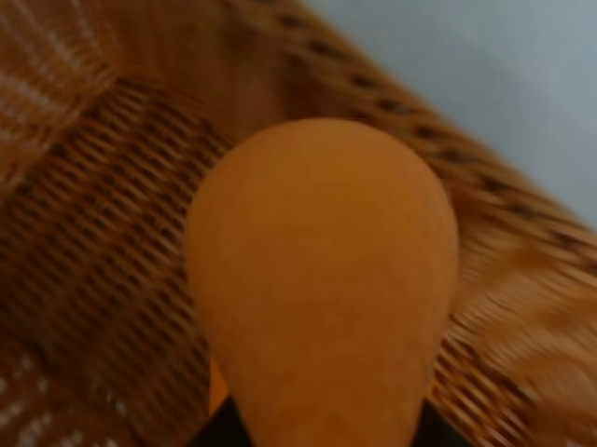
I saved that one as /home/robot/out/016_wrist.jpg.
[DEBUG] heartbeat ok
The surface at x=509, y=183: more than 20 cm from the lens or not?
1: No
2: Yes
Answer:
1
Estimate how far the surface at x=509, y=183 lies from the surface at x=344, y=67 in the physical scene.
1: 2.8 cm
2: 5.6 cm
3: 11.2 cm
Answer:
2
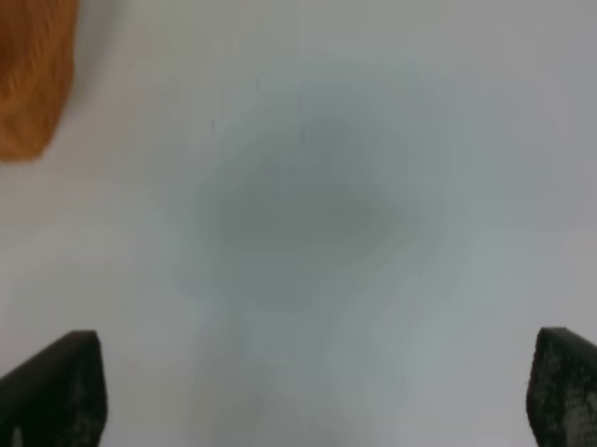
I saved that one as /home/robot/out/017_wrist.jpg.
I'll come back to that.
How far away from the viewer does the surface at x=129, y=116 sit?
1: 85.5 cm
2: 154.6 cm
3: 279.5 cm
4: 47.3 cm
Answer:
4
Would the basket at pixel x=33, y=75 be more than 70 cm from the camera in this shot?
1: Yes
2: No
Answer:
2
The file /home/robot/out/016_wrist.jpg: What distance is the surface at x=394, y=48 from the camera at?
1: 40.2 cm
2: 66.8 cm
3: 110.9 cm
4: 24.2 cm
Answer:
4
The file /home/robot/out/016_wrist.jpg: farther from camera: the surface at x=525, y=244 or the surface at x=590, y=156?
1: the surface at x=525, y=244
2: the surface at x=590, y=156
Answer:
2
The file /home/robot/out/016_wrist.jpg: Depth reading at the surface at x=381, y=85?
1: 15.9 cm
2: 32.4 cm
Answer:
1
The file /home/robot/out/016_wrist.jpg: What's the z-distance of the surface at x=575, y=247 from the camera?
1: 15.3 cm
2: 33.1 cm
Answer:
1
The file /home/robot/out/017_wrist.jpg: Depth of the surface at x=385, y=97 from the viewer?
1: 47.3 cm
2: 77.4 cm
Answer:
1
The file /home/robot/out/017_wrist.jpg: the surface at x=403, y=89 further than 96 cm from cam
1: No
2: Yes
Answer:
1
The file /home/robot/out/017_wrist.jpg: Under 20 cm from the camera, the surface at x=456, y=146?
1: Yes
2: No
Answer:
2
